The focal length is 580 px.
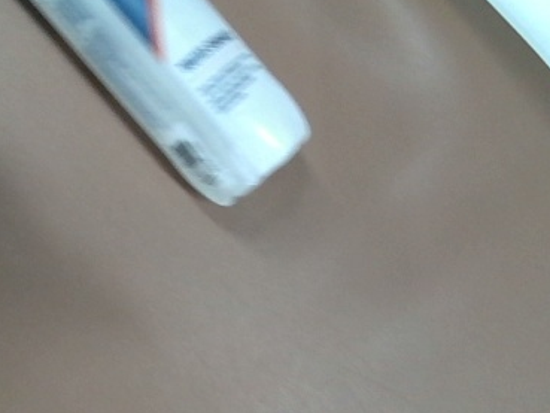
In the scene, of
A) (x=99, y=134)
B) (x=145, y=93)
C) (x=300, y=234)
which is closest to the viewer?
(x=145, y=93)

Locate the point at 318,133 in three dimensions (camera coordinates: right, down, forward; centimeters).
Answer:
(2.8, -4.8, 39.4)

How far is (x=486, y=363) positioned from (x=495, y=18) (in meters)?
0.243

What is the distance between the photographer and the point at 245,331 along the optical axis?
14.51 inches

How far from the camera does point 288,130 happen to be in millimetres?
342

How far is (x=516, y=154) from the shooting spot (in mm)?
433

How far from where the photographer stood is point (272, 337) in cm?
37.3

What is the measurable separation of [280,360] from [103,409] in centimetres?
11.7

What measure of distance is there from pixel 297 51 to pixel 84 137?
0.495ft

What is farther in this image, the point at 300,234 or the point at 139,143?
the point at 300,234

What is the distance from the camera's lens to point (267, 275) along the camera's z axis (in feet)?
1.234

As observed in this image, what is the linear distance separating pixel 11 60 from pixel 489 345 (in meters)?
0.369

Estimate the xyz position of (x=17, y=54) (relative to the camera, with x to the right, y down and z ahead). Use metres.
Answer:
(-0.158, -0.093, 0.346)

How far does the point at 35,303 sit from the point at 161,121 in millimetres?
134

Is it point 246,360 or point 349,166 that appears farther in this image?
point 349,166

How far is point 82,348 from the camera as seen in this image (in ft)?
1.115

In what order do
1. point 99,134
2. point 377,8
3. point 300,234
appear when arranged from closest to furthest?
point 99,134 < point 300,234 < point 377,8

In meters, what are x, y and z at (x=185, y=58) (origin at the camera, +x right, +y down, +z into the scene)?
(-0.049, -0.080, 0.319)

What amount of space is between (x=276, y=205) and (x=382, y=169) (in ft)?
0.257

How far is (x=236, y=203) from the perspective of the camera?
375 mm

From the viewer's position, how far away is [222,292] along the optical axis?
1.204ft

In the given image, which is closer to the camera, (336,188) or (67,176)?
(67,176)

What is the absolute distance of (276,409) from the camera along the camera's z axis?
36.9 cm
